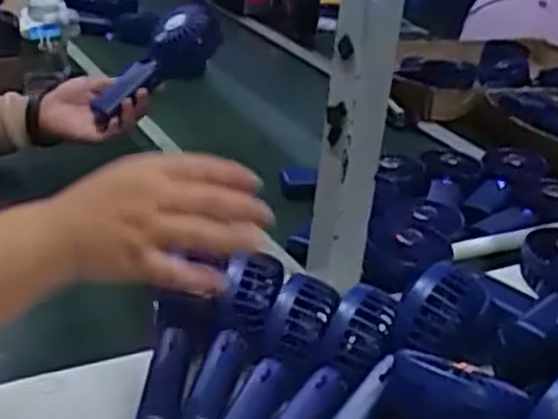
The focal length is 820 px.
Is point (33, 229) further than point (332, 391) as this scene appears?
No

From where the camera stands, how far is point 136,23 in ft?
5.845

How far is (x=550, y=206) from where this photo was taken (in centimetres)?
108.8

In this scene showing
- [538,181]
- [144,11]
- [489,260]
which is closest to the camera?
[489,260]

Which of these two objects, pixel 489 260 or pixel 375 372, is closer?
pixel 375 372

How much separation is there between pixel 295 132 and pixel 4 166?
0.660m

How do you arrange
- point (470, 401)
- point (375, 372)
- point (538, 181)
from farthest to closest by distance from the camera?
1. point (538, 181)
2. point (375, 372)
3. point (470, 401)

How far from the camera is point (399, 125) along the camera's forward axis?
141.6 cm

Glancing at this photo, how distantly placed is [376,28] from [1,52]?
79.6 cm

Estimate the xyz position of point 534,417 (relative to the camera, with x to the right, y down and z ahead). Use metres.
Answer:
(0.152, 0.123, 0.496)

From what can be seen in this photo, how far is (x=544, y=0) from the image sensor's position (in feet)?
8.282

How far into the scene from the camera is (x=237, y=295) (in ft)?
2.140

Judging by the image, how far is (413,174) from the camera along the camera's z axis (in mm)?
1107

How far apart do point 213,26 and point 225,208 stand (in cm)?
53.7

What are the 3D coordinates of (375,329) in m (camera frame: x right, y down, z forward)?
(0.072, 0.090, 0.623)

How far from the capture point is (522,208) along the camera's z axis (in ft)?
3.451

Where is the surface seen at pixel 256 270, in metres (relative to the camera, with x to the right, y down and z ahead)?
(-0.018, 0.048, 0.657)

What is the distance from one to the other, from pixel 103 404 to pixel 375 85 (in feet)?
1.102

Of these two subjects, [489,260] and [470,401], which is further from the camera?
[489,260]

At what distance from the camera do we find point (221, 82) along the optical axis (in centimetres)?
159.6

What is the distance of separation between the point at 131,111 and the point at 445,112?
2.189 ft

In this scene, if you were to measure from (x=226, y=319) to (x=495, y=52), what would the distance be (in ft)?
3.864

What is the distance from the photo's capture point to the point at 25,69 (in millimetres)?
1299
